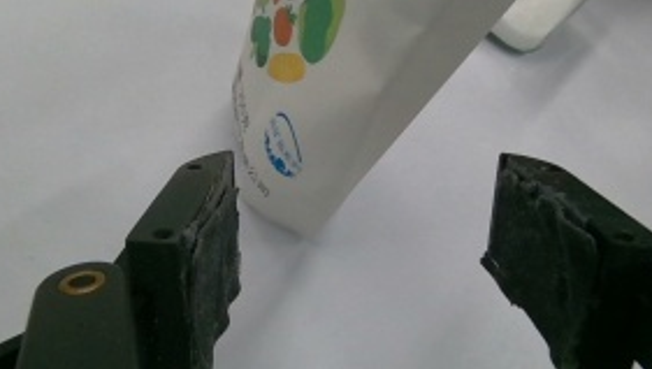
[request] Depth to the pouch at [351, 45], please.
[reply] 0.108 m
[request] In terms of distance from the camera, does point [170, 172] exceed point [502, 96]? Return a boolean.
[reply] false
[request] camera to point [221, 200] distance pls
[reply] 0.090 m
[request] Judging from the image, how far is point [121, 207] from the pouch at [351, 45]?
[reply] 0.092 m
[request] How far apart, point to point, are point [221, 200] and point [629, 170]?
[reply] 0.227 m
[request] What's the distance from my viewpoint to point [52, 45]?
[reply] 0.178 m
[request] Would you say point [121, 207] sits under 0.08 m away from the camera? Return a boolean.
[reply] false
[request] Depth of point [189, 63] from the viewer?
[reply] 0.194 m
